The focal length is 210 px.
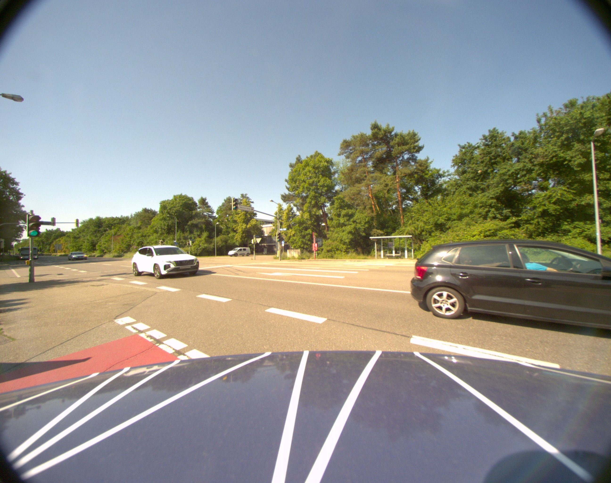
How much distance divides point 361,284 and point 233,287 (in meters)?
4.89

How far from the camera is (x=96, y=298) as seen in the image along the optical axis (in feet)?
23.4

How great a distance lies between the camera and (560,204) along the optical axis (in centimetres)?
1919

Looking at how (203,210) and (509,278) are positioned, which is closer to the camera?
(509,278)

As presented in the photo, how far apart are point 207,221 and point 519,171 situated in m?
59.6

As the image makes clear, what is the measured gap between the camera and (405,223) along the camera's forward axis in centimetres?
2967

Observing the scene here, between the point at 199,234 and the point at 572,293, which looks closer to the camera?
the point at 572,293

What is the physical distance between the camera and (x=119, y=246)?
6581 cm

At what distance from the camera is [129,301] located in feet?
22.1

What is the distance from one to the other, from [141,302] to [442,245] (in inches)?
904

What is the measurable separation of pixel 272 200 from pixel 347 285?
25543 mm

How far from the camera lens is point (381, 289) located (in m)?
4.51

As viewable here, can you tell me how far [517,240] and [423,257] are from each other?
19.0 metres

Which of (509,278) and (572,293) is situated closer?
(572,293)

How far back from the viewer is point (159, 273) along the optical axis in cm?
1002

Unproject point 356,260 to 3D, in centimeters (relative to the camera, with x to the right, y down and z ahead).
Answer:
(483, 163, 2074)

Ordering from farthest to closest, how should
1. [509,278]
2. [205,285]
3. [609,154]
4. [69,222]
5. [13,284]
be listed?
[69,222] > [609,154] > [13,284] > [205,285] > [509,278]

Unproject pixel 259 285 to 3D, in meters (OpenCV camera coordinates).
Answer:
(-1.84, 1.64, 8.37)

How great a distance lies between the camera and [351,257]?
25170 millimetres

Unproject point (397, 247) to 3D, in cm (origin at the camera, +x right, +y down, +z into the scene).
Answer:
(1053, 46, 2503)

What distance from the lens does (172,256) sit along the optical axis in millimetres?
12429

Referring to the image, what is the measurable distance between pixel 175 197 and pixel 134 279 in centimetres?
5193

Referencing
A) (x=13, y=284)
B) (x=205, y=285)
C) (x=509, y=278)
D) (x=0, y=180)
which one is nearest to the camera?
(x=509, y=278)
